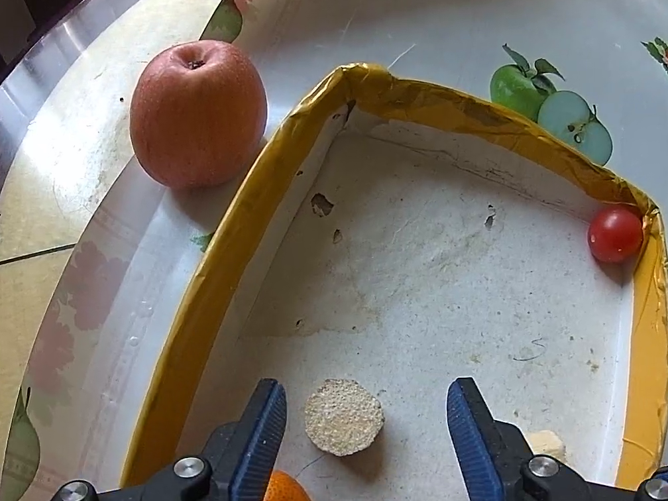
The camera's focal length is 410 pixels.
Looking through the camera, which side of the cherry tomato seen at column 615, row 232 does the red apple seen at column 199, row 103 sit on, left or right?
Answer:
left
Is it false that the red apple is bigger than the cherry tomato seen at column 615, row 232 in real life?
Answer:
no
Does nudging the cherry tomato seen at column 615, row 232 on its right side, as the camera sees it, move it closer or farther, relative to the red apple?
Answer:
closer
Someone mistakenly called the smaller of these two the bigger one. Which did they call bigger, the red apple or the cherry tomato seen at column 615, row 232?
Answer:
the cherry tomato
